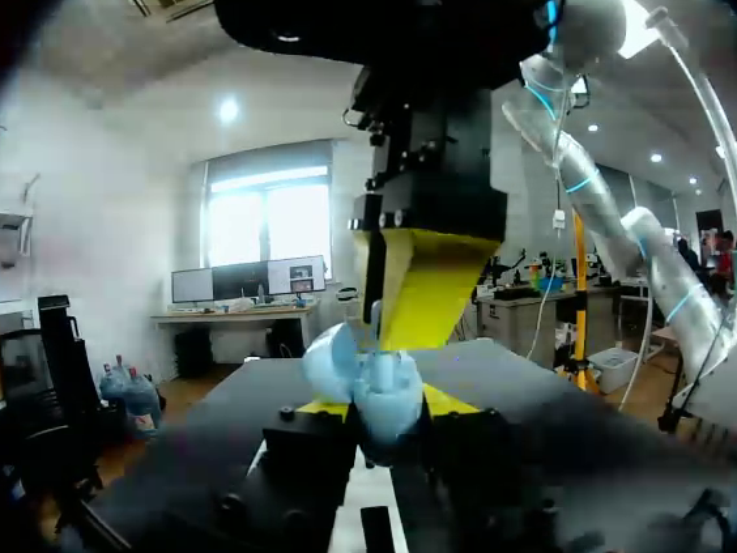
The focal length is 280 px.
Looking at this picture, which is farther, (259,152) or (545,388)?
(259,152)

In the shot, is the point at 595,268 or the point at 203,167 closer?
the point at 595,268

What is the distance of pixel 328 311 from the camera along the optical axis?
8.487 ft

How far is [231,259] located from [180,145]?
1494 millimetres

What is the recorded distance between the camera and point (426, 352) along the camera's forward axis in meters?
0.675

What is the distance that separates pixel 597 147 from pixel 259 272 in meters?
4.506

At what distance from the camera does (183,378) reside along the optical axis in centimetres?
229.9

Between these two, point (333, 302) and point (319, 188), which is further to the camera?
point (319, 188)

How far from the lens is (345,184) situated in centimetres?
282.6

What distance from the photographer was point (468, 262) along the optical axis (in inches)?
2.36

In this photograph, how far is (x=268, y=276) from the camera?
248.5 cm

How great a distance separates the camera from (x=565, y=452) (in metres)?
0.195

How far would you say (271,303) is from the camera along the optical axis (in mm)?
2347

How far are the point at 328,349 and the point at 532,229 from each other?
3.342m

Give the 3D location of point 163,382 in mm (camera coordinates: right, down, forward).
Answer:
(-2153, 1069, 2114)

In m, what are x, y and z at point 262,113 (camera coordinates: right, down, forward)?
(-1.037, -1.550, 2.143)

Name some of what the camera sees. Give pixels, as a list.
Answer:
- case (373, 379)

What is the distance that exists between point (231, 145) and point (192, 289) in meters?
1.616
